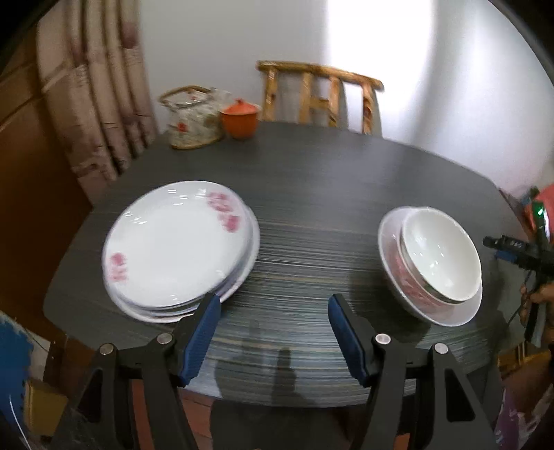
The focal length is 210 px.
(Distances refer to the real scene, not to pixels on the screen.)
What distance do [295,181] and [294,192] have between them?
31mm

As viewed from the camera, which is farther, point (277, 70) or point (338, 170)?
point (277, 70)

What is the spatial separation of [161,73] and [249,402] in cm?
98.3

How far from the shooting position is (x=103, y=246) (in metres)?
0.24

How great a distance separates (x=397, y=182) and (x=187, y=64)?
78.2cm

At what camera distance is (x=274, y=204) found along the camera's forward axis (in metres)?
0.31

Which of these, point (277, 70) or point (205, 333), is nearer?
point (205, 333)

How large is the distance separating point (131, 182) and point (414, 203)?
544 millimetres

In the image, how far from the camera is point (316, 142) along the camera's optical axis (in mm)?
453

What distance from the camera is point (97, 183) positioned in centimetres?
59.3

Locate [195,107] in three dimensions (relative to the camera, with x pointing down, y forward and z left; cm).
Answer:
(-26.9, 37.1, 16.7)

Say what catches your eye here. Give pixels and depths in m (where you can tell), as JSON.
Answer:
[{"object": "flowered teapot", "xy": [194, 118], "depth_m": 0.380}, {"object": "orange lidded cup", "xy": [241, 119], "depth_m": 0.409}, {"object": "wide white dish", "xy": [464, 313]}, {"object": "curtain", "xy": [100, 97]}, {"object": "dark table", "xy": [312, 194], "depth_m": 0.325}, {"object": "wooden chair", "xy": [334, 95], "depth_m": 0.566}]

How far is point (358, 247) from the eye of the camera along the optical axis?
10.29 inches

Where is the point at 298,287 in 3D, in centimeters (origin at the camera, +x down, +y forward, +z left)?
(5.6, 22.3, -2.5)

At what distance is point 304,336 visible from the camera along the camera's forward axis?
0.19 metres

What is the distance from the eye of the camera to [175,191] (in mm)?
243

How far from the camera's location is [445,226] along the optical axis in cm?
18.1

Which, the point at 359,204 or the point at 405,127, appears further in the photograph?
the point at 405,127
